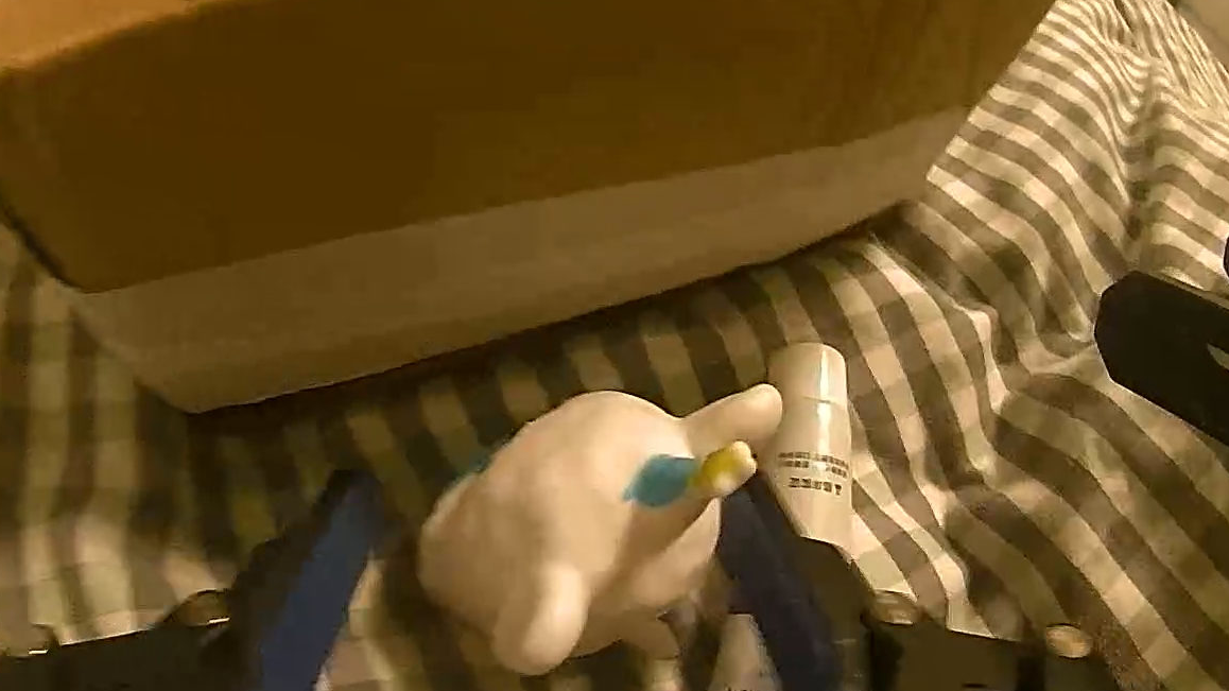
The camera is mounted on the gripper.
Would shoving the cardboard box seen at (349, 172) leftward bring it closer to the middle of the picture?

no

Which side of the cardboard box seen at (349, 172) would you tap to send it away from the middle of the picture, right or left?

right

